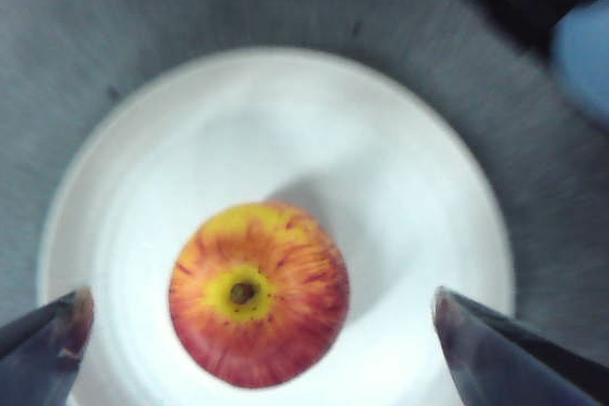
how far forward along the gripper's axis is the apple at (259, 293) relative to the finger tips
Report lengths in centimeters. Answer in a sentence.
The approach depth from the fingertips to the apple at (259, 293) is about 3cm.

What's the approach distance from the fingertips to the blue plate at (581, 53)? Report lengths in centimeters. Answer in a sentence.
The along-axis distance from the fingertips to the blue plate at (581, 53) works out to 10cm.

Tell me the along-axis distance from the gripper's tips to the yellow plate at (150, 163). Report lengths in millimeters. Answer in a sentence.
The fingertips would draw level with the yellow plate at (150, 163) after a forward move of 116mm.

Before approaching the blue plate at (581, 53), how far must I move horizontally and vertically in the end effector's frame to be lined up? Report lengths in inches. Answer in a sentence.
In the tool frame, pointing the fingers straight at the blue plate at (581, 53) calls for a shift of 5in right and 2in up.

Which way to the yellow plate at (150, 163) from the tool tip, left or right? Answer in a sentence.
In this image, the yellow plate at (150, 163) sits on the gripper's left.

